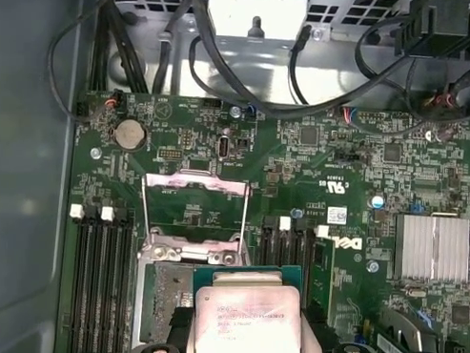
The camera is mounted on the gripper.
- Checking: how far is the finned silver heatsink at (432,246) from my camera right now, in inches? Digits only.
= 9.7
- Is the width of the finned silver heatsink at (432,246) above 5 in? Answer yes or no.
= No.
